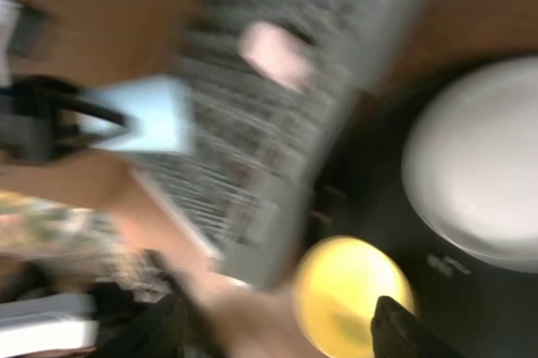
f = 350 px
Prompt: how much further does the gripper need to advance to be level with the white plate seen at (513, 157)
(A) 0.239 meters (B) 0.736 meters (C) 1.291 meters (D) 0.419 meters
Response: A

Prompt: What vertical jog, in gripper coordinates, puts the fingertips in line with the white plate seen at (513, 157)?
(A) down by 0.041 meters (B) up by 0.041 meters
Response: A

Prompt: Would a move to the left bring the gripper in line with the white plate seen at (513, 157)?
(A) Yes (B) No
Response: B

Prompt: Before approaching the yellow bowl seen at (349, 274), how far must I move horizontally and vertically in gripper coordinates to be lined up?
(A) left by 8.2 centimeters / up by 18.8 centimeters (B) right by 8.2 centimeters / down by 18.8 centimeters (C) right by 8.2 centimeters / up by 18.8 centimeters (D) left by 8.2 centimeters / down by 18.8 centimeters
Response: B

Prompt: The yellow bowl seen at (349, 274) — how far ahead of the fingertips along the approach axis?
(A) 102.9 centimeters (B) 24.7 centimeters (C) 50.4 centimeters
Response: B

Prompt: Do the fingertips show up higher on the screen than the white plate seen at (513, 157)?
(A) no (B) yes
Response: A

